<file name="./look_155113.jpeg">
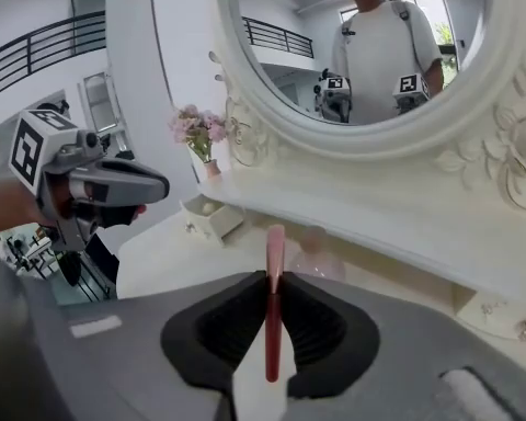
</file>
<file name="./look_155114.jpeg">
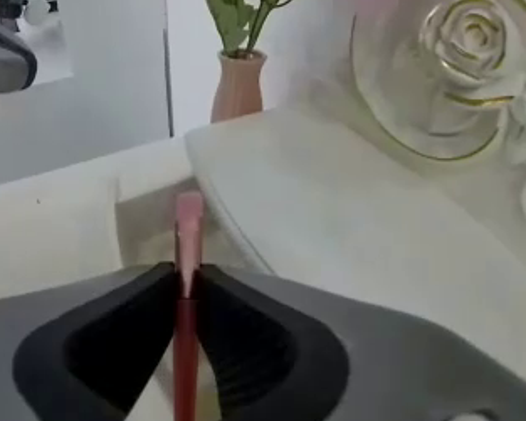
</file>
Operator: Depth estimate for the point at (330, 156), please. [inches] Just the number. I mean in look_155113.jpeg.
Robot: 9.6
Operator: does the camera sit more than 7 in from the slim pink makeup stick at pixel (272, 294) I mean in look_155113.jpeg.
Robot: no
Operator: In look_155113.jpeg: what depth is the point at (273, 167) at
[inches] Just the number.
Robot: 14.5
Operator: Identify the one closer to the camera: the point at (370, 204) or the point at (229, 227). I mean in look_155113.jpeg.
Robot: point at (370, 204)
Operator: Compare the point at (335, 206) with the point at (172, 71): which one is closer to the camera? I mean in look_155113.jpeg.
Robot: point at (335, 206)
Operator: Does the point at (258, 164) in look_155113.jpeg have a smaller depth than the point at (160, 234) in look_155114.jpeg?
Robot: no
